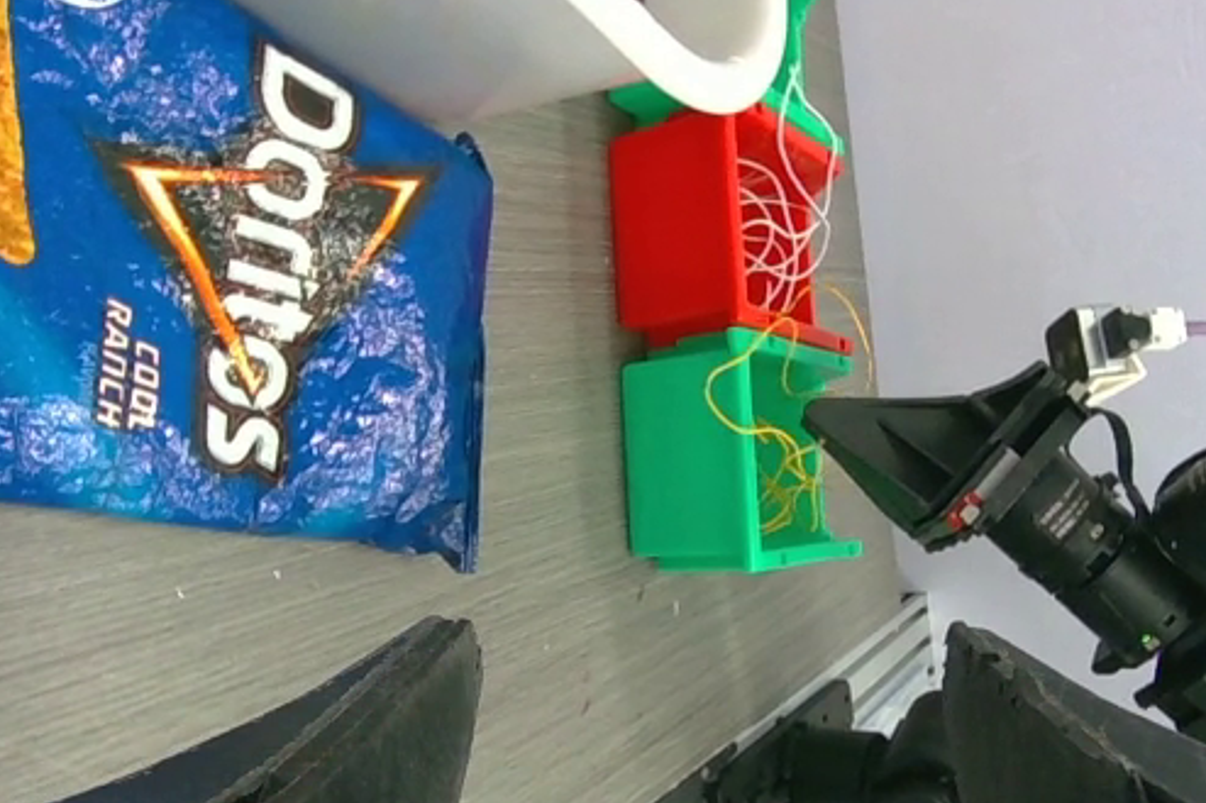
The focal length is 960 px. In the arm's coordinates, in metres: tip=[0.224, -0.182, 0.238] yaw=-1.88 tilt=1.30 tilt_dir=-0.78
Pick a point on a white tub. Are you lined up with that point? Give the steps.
White tub: pixel (469, 23)
Spot straight below the gripper: (17, 649)
Offset right in the image ~ 0.060 m
Offset up in the image ~ 0.191 m
Image right, in the arm's axes = (cos(yaw), sin(yaw)) = (cos(-1.88), sin(-1.88)) = (-0.304, -0.953)
Image up, in the arm's axes = (-sin(yaw), cos(yaw)) = (0.953, -0.304)
Move = offset right * image right + offset up * image up = 0.060 * (-0.304, -0.953) + 0.191 * (0.953, -0.304) = (0.164, -0.115) m
Goal = tip + move = (0.224, -0.182) + (0.164, -0.115) = (0.388, -0.297) m
Length of the move = sqrt(0.164**2 + (-0.115)**2) = 0.200 m
Lined up (within 0.02 m)? 0.200 >= 0.02, so no
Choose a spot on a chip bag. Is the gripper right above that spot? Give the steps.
Chip bag: pixel (216, 257)
Spot straight below the gripper: (17, 649)
Offset right in the image ~ 0.029 m
Offset up in the image ~ 0.119 m
Image right, in the arm's axes = (cos(yaw), sin(yaw)) = (cos(-1.88), sin(-1.88)) = (-0.304, -0.953)
Image up, in the arm's axes = (-sin(yaw), cos(yaw)) = (0.953, -0.304)
Move = offset right * image right + offset up * image up = 0.029 * (-0.304, -0.953) + 0.119 * (0.953, -0.304) = (0.105, -0.064) m
Goal = tip + move = (0.224, -0.182) + (0.105, -0.064) = (0.329, -0.246) m
Length of the move = sqrt(0.105**2 + (-0.064)**2) = 0.123 m
Lined up (within 0.02 m)? 0.123 >= 0.02, so no
